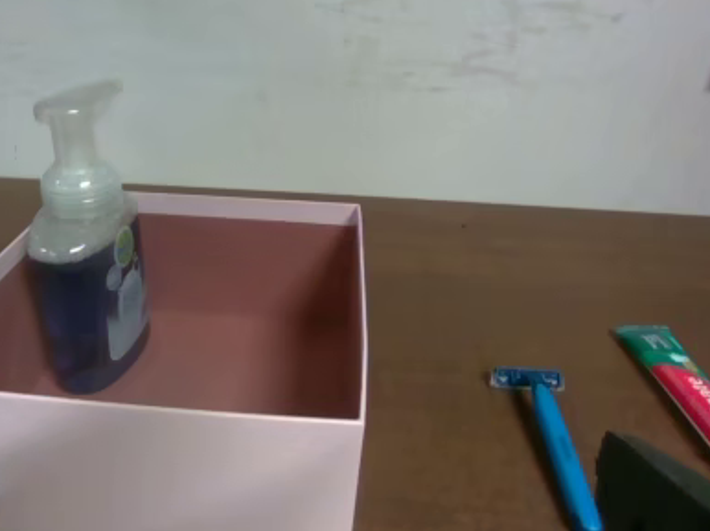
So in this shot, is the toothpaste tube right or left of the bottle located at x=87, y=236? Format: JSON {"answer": "right"}
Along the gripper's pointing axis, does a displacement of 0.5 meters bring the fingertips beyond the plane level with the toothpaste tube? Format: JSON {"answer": true}
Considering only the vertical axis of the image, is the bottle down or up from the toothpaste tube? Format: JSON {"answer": "up"}
